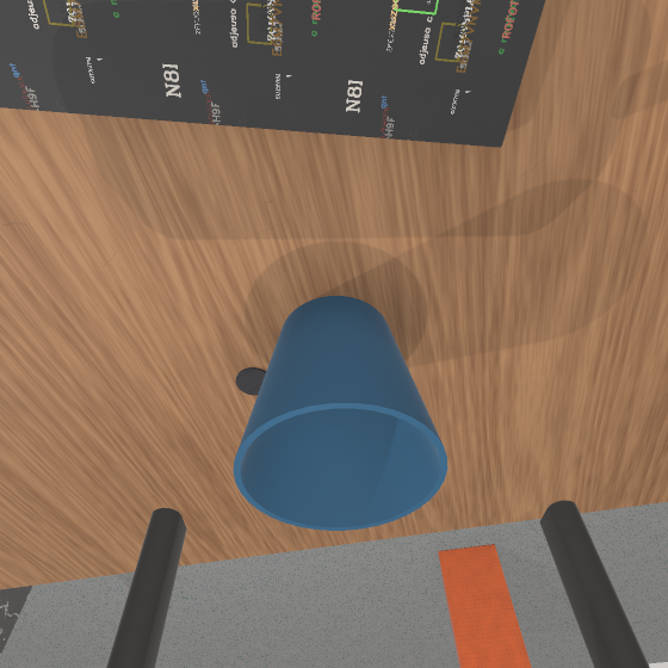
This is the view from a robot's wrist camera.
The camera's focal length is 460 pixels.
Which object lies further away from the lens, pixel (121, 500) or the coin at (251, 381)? pixel (121, 500)
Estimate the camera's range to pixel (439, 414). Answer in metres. about 0.308 m
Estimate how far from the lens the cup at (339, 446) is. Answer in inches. about 9.9 in
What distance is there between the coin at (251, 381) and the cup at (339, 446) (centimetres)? about 6.9 cm
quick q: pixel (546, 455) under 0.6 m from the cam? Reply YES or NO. YES
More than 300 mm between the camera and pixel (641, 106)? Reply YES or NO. NO
